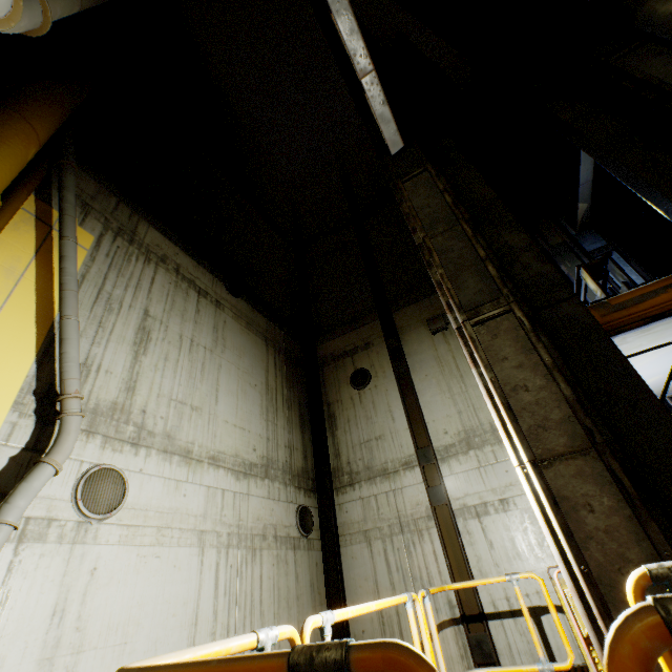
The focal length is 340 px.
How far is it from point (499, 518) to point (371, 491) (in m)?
3.43

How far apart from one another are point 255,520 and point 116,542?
10.8 ft

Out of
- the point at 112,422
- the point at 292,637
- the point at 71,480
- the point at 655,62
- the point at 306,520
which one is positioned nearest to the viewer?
the point at 292,637

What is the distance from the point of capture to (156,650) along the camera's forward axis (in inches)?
200

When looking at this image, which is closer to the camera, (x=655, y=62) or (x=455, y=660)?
(x=655, y=62)

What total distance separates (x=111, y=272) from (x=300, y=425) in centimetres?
702

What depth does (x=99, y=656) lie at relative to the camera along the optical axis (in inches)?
176

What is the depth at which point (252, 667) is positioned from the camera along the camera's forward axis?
108cm

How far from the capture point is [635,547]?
2271 mm

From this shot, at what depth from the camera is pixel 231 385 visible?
900 cm

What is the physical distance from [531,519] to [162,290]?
10290mm

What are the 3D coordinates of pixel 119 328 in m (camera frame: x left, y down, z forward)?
(4.33, -0.16, 6.71)

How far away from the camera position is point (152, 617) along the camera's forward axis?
205 inches

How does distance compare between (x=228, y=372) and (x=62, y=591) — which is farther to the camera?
(x=228, y=372)

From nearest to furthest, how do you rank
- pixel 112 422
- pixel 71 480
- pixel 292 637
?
1. pixel 292 637
2. pixel 71 480
3. pixel 112 422

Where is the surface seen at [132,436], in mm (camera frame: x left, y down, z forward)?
(3673, 1813, 6074)

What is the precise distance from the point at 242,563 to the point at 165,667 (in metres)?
6.94

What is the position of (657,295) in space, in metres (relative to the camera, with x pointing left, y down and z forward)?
(-3.43, -0.43, 3.58)

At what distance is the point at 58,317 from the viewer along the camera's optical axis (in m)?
5.75

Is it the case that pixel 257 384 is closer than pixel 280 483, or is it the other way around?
pixel 280 483

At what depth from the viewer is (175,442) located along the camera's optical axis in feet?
22.3

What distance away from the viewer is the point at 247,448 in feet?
28.1

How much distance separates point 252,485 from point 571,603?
685cm
